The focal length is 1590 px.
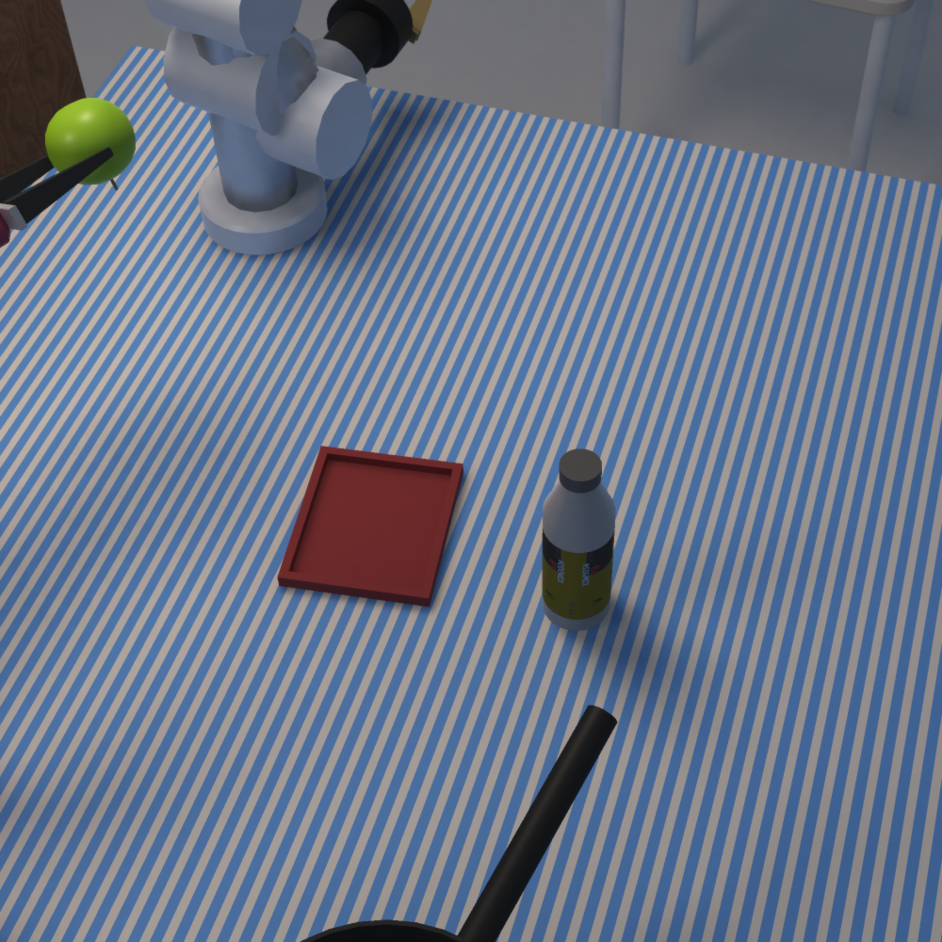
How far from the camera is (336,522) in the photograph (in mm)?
1288

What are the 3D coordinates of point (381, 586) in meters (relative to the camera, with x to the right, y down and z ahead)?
(-0.069, 0.090, 1.235)

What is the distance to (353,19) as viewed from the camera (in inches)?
58.90

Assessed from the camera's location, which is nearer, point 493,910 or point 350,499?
point 493,910

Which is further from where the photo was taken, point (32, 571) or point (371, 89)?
point (371, 89)

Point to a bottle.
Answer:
(577, 544)

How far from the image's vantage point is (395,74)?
2763mm

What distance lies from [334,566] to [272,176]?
1.346 ft

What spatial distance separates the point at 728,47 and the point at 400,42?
140.5 cm

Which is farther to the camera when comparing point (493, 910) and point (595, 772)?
point (595, 772)

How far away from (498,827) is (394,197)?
685 millimetres

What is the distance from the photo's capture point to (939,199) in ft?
4.998

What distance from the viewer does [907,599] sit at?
1226 millimetres

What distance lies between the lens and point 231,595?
124.8 cm

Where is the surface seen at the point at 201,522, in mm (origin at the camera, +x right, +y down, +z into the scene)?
(-221, 42, 1297)

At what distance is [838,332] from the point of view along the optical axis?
1.413m

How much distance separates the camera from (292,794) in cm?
113.4

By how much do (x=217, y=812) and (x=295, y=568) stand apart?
0.216 meters
